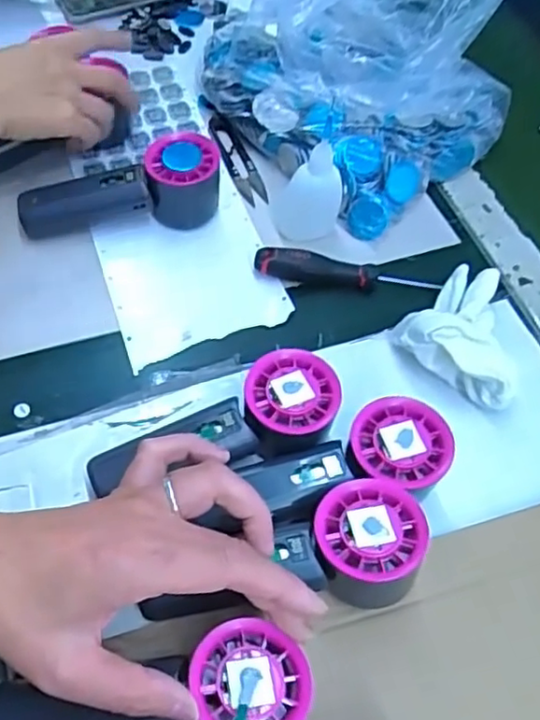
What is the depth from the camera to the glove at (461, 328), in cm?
43.9
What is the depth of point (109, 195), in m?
0.480
